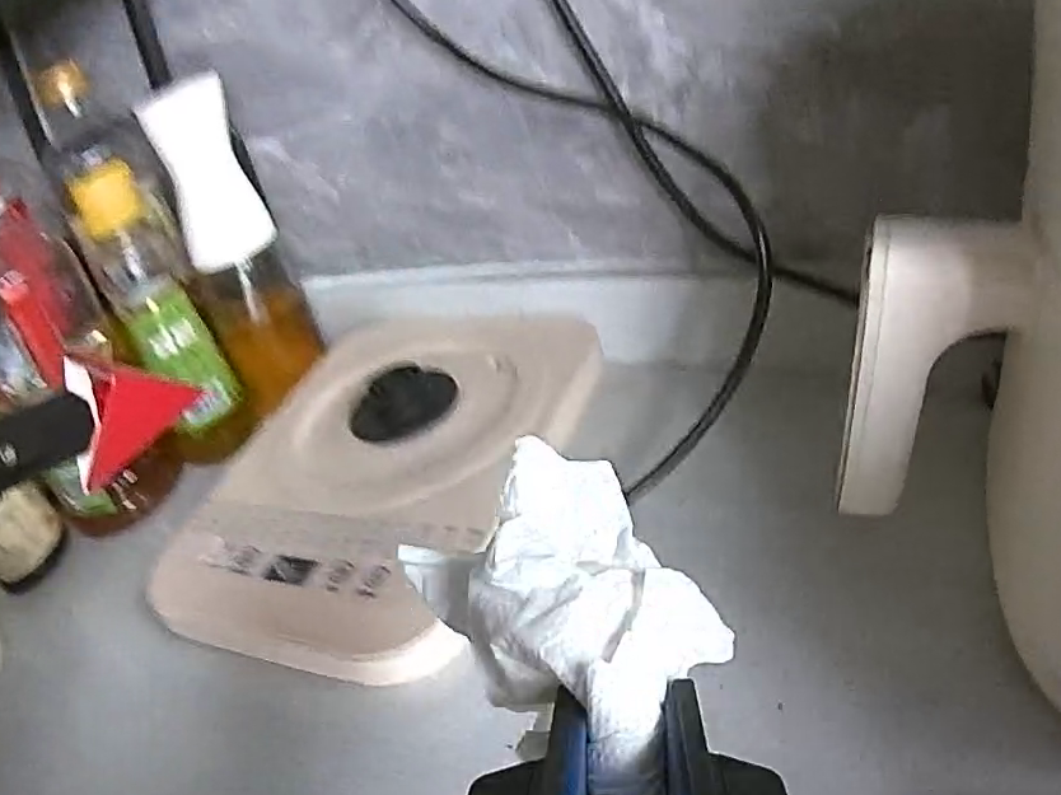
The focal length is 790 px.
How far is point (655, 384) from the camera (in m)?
0.400
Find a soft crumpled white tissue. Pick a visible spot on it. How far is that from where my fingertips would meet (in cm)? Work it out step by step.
Where the fingertips would meet: at (623, 718), depth ≈ 12.9 cm
Soft crumpled white tissue: at (592, 598), depth ≈ 11.8 cm
Forward = object depth - fingertip depth = 11.8 - 12.9 = -1.1 cm
Right of the fingertips ≈ -0.5 cm
Down from the fingertips ≈ -2.2 cm
Straight-line distance = sqrt(forward^2 + right^2 + down^2) = sqrt((-1.1)^2 + (-0.5)^2 + (-2.2)^2) = 2.5 cm
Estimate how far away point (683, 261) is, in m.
0.385
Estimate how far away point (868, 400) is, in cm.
24.4
